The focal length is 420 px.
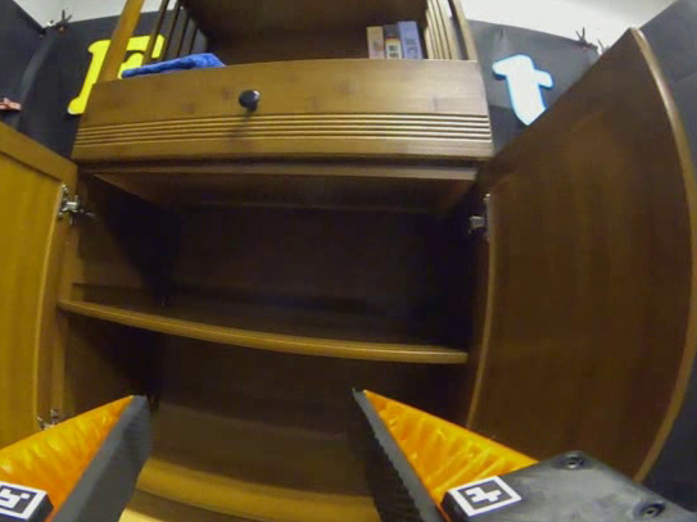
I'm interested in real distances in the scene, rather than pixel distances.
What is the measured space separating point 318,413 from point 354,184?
0.536 meters

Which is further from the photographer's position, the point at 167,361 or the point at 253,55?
the point at 253,55

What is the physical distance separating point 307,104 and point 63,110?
0.935 m

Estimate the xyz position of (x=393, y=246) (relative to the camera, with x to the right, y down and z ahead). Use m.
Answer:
(0.088, -0.029, 0.798)

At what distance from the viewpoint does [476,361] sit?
1.350ft

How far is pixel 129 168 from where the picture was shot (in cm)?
47.9

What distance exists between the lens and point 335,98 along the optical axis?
1.511 feet

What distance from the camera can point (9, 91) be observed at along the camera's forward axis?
33.40 inches

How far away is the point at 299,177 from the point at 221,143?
0.108m

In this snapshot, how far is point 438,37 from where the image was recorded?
66.2 cm

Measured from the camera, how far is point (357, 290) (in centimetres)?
78.4

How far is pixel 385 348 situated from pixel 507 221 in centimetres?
20.5

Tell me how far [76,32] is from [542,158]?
1472mm

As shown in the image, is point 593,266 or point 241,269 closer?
point 593,266

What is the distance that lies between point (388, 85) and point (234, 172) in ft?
0.745

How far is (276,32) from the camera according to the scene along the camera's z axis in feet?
2.947

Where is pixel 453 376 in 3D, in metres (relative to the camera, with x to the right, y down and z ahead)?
(0.135, 0.161, 0.482)

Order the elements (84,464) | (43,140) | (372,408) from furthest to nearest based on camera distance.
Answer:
(43,140) → (372,408) → (84,464)

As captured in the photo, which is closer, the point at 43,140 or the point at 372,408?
the point at 372,408

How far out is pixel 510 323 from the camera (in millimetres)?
356

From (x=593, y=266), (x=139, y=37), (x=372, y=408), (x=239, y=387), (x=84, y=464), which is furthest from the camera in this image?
(x=139, y=37)

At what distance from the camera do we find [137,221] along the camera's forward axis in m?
0.647

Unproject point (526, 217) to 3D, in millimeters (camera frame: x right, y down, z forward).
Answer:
(157, -37, 333)
